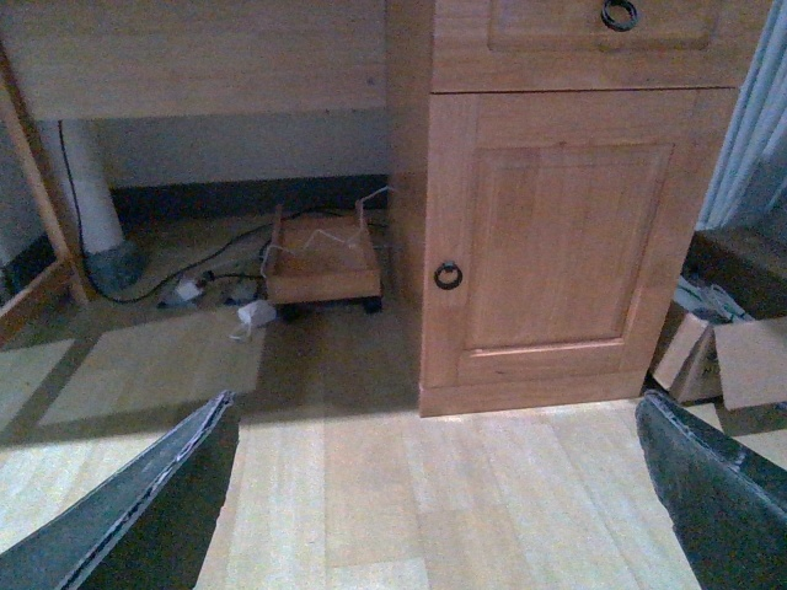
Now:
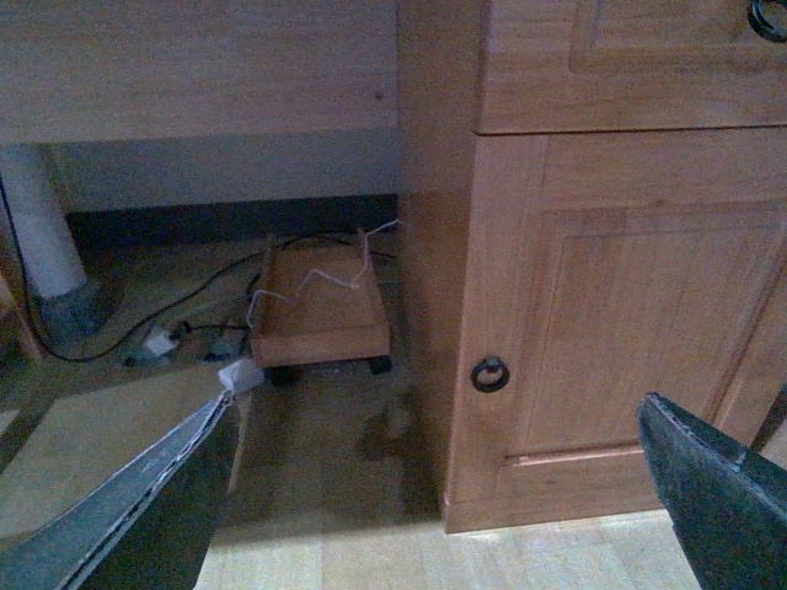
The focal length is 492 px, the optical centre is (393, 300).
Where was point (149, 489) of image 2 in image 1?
on the gripper
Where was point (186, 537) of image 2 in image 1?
on the gripper
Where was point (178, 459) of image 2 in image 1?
on the gripper
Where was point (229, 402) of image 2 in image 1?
on the gripper
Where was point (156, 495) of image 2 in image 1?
on the gripper
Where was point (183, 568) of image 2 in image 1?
on the gripper
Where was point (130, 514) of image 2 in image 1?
on the gripper
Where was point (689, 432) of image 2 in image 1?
on the gripper
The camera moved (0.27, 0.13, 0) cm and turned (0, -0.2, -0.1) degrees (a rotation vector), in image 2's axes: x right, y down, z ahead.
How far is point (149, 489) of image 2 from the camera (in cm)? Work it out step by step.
In image 1: it moves with the camera, so can't triangulate
Depth ≈ 7.1 cm
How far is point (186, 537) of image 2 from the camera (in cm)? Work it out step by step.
In image 1: it moves with the camera, so can't triangulate
Depth ≈ 8.0 cm
